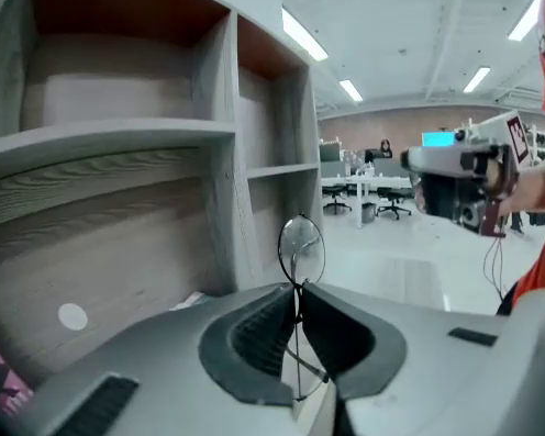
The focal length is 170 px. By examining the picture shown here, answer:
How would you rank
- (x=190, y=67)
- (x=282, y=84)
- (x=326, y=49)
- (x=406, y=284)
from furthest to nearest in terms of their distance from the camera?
(x=326, y=49)
(x=282, y=84)
(x=406, y=284)
(x=190, y=67)

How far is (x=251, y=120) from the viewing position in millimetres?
380

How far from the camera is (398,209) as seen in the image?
209.1cm

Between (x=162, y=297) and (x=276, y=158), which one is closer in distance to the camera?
(x=162, y=297)

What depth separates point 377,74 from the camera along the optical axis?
2.07 meters

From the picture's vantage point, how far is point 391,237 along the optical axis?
5.245 ft

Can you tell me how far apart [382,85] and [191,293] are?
4.37 meters

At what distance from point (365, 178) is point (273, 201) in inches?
72.60

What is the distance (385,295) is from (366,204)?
2.13 meters

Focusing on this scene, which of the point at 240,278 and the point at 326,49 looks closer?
the point at 240,278

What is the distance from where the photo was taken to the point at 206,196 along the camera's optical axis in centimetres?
31.2

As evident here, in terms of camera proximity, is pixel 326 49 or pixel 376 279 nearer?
pixel 376 279

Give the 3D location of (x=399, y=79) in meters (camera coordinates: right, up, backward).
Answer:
(2.466, 2.742, -2.048)

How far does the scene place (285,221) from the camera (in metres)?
0.53

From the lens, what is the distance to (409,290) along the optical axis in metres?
0.28

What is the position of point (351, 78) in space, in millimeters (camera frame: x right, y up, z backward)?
(1485, 2746, -2368)

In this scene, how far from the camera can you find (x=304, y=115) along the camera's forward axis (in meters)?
0.38

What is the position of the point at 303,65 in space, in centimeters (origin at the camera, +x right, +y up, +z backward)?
(7.0, 39.5, -32.1)

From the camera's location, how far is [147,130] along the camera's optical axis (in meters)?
0.14

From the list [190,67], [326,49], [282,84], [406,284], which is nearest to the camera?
[190,67]

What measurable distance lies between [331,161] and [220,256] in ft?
7.39

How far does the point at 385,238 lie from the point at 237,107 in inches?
77.53

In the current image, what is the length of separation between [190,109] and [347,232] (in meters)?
2.08
